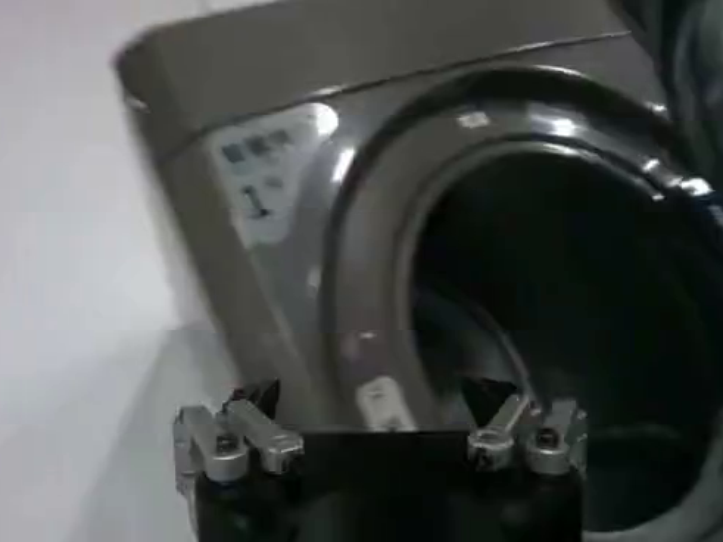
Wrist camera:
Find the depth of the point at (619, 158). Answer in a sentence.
I'd say 55.1 centimetres.

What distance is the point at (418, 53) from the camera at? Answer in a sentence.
The point at (418, 53) sits about 53.5 centimetres away.

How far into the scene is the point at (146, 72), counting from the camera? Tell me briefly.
About 47.0 centimetres from the camera.

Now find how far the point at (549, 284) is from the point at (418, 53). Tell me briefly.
Looks like 31.3 centimetres.

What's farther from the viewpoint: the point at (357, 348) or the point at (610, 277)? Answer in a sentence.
That's the point at (610, 277).

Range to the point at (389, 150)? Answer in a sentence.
I'd say 47.8 centimetres.

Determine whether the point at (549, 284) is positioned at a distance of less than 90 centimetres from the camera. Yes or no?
Yes.

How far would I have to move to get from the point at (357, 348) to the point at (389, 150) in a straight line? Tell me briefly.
Estimated: 20.0 centimetres.

